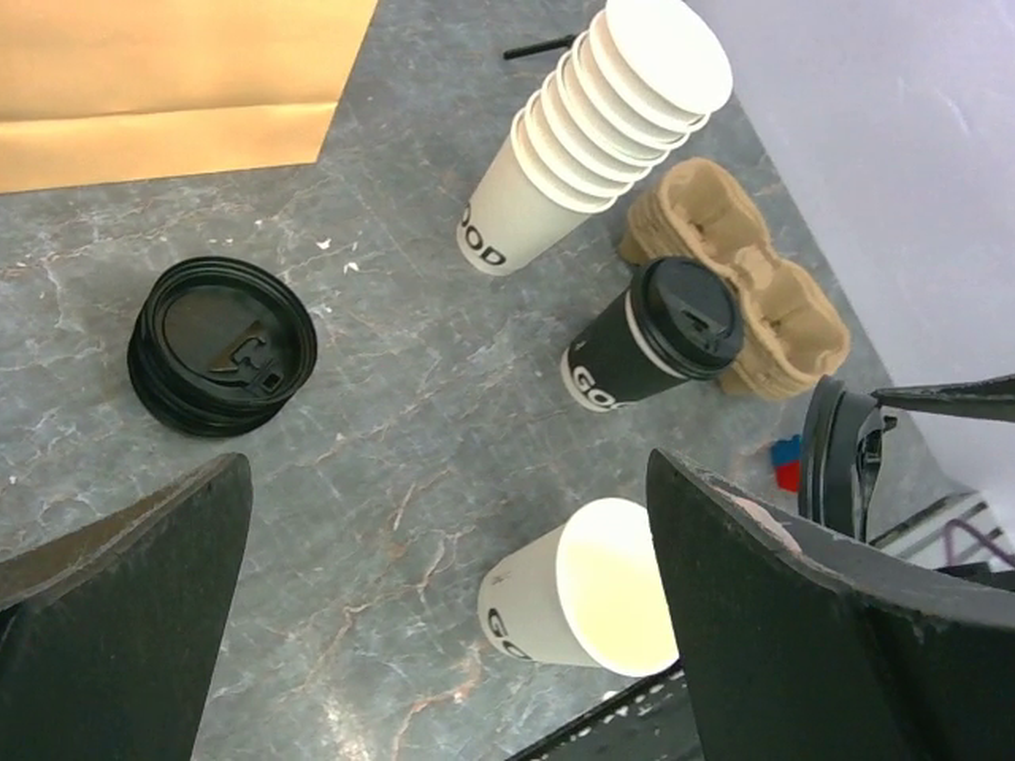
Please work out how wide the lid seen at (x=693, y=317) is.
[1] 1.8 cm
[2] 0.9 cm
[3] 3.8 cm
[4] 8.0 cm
[4]

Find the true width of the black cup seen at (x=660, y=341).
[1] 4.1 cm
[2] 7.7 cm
[2]

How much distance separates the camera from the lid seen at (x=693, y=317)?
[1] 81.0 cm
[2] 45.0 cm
[2]

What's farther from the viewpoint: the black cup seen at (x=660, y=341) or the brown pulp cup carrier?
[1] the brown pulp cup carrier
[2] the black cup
[1]

